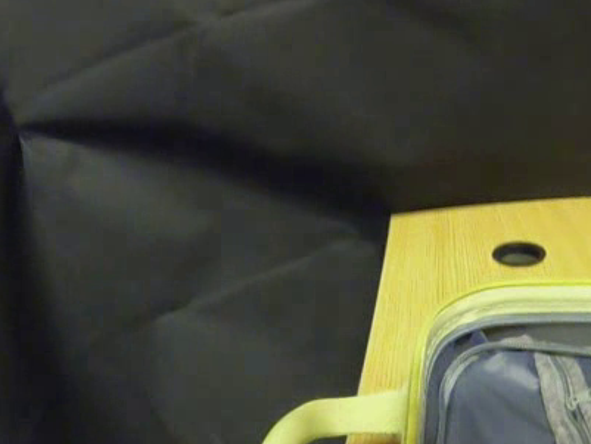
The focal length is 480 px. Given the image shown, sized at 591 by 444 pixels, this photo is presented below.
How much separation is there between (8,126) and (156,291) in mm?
323

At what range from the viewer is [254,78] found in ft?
1.733

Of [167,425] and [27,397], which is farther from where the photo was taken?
[167,425]

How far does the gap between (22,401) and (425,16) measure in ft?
2.127

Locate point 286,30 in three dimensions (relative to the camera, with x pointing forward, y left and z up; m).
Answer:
(0.490, 0.006, 0.247)

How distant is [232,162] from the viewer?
59.6 cm

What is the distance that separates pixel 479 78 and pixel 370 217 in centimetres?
25.4

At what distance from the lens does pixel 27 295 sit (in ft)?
1.563

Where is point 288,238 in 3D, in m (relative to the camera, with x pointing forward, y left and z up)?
(0.639, 0.010, -0.024)

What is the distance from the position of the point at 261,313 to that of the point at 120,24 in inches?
18.70

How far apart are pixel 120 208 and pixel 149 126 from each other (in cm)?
12.5

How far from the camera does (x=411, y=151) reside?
0.561 meters

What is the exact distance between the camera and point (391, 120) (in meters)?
0.541

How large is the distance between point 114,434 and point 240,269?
12.06 inches

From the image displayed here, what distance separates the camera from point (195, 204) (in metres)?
0.604

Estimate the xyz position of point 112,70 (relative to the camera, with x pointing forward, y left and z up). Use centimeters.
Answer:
(52.6, 21.2, 22.5)

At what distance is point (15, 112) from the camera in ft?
1.806

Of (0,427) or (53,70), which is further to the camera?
(53,70)

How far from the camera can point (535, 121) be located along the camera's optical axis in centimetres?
50.7

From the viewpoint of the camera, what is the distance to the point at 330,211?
2.058 ft
